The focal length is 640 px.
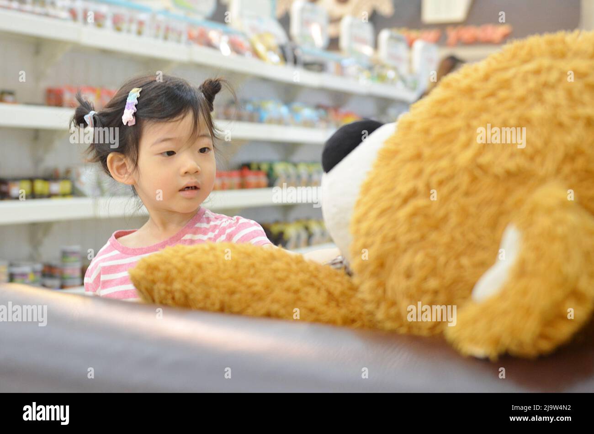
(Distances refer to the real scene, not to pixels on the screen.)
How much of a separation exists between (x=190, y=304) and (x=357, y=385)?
11.8 inches

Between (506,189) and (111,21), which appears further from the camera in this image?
(111,21)

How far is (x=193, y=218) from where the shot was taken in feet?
4.94

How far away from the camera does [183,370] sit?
592 millimetres

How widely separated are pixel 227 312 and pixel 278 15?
9.81 meters

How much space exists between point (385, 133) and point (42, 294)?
0.46 metres

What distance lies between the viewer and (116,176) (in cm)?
151

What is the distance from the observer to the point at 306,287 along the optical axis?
764mm

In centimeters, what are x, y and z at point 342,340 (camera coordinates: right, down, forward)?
(4, 12, 59)

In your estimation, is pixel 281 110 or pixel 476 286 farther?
pixel 281 110

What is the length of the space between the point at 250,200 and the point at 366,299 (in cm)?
336

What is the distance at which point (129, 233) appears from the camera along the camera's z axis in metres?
1.56

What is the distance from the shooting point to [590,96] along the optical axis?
62 centimetres

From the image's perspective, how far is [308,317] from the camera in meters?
0.74

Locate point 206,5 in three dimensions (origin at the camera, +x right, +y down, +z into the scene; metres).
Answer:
(-0.58, -1.37, 4.12)

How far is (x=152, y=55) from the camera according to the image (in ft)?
11.1

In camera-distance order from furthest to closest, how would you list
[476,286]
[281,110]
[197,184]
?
[281,110] → [197,184] → [476,286]

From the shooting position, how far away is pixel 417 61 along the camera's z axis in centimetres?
708

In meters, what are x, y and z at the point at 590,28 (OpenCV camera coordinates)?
(3.56, -2.29, 7.71)

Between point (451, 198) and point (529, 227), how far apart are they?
120 millimetres

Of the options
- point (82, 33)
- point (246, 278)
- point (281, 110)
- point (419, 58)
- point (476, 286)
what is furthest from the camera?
point (419, 58)

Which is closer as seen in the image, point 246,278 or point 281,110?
point 246,278

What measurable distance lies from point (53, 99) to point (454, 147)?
9.31 ft
